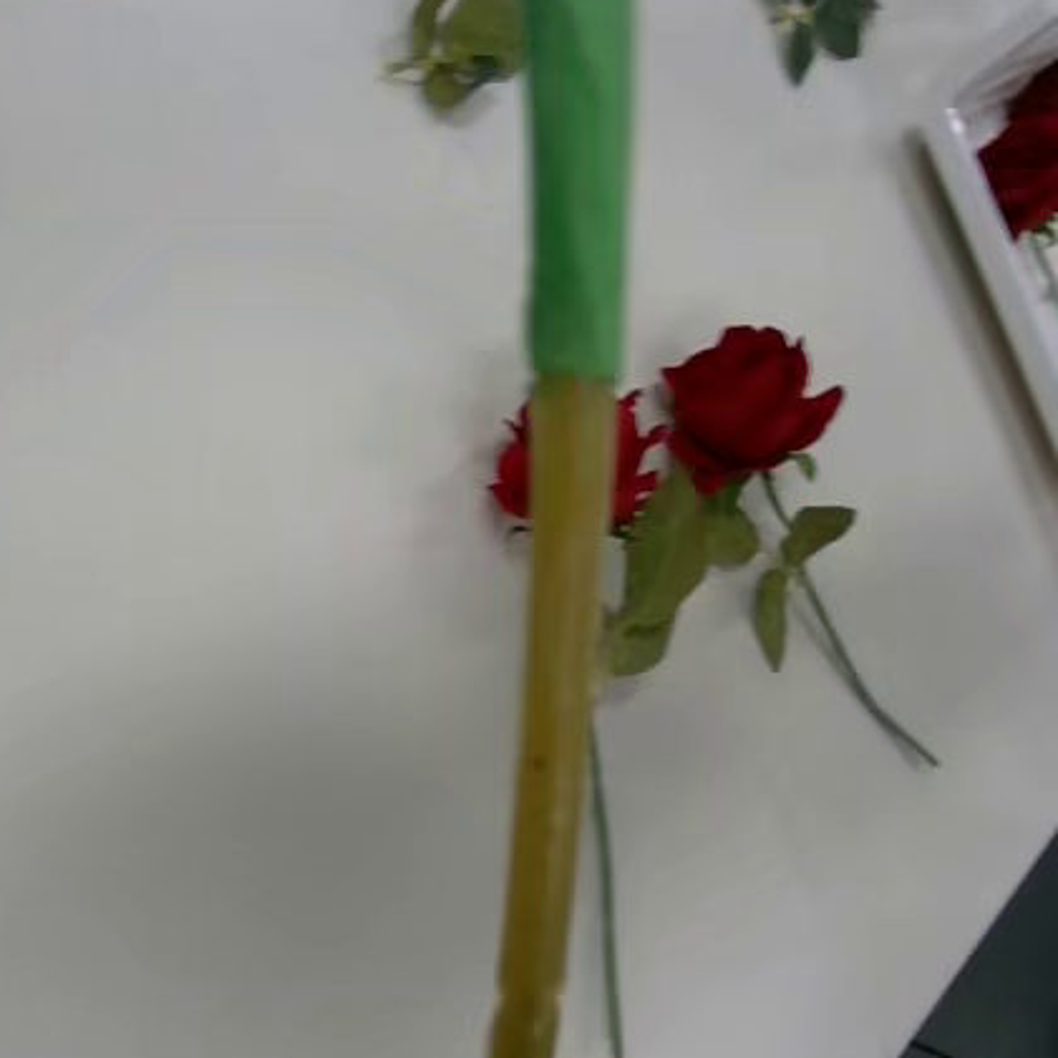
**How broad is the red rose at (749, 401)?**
~0.082 m

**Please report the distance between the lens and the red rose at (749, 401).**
~0.503 m

